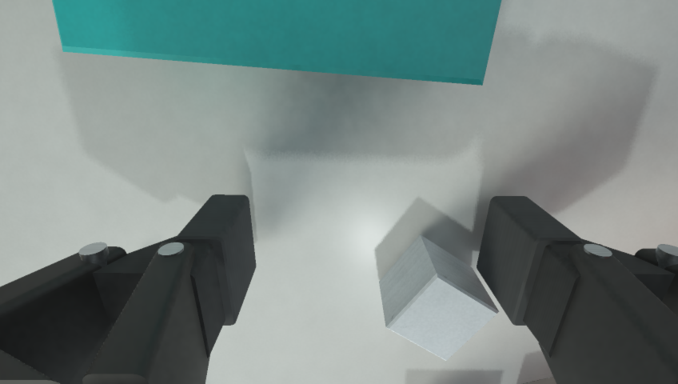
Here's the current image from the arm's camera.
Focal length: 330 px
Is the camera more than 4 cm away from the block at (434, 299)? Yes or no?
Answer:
yes
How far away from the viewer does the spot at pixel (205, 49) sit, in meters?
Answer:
0.058 m
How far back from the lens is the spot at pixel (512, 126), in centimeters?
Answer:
9.3 cm
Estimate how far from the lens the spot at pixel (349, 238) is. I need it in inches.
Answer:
4.2 in
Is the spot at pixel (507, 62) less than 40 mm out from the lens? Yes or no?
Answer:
no
